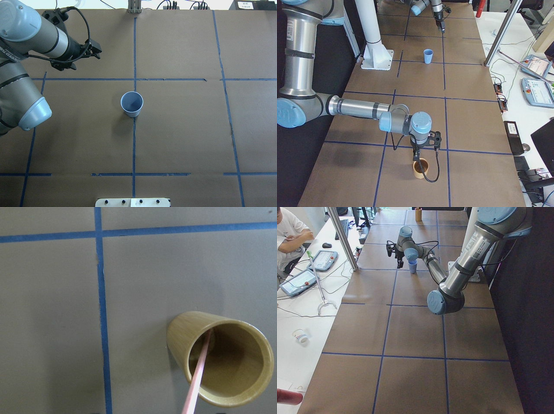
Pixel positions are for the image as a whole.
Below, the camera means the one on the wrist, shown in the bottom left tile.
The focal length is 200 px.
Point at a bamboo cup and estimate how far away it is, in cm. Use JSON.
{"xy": [181, 336], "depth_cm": 21.5}
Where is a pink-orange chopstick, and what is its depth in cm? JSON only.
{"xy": [200, 368], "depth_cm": 19.6}
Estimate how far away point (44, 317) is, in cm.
30.6
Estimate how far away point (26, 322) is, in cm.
30.6
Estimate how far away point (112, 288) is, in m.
0.305
